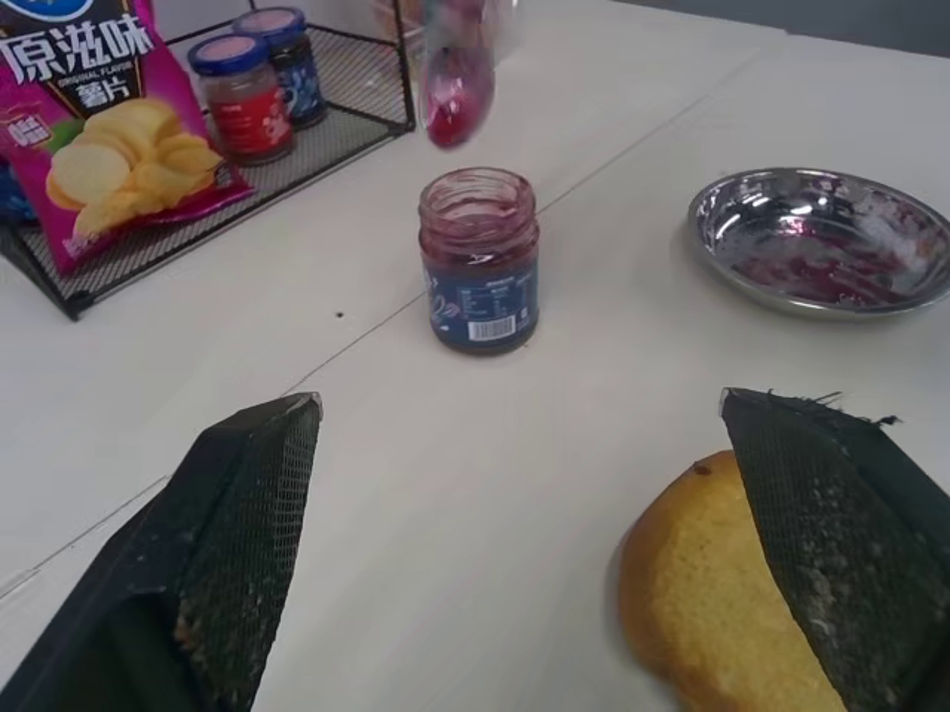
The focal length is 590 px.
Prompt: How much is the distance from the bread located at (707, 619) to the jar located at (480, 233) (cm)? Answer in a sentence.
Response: In the real scene, the bread located at (707, 619) and the jar located at (480, 233) are separated by 17.3 cm, point to point.

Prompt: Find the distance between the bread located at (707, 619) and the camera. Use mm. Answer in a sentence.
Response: In this image, the depth of the bread located at (707, 619) is roughly 191 mm.

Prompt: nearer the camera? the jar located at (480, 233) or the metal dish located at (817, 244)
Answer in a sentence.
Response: Between the jar located at (480, 233) and the metal dish located at (817, 244), the lens is nearest to the jar.

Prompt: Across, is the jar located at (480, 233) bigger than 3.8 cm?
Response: yes

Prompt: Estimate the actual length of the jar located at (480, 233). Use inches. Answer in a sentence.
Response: A ruler laid along the jar located at (480, 233) would read about 3.5 in.

